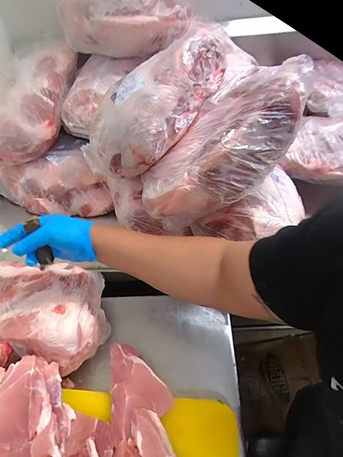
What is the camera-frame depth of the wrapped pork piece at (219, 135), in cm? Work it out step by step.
Edge pixels: (310, 57), (163, 227)
True size parallel to the image plane ≈ 42.0 cm
Apparent size = √((310 - 163)² + (227 - 57)²) = 225 px
Focal length ≈ 280 px
Depth = focal length · true size / apparent size = 280 · 42.0 / 225 = 52.3 cm
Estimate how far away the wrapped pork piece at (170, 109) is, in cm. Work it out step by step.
Edge pixels: (90, 168), (226, 34)
True size parallel to the image plane ≈ 35.1 cm
Apparent size = √((226 - 90)² + (168 - 34)²) = 191 px
Depth = focal length · true size / apparent size = 280 · 35.1 / 191 = 51.5 cm
